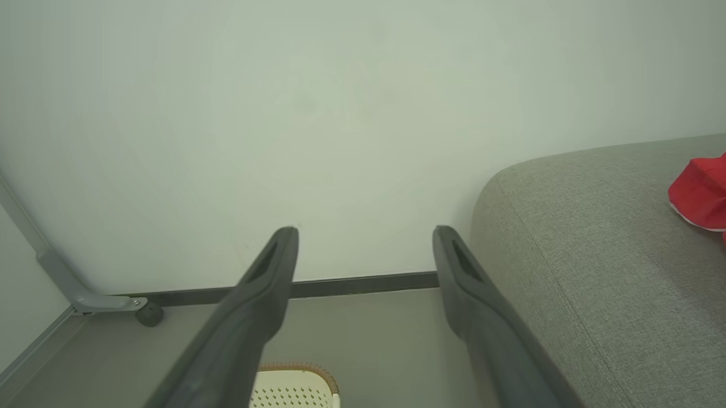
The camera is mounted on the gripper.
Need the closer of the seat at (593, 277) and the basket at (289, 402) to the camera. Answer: seat
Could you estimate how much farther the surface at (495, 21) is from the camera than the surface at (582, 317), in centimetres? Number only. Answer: 22.8
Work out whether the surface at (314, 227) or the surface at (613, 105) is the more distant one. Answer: surface at (314, 227)
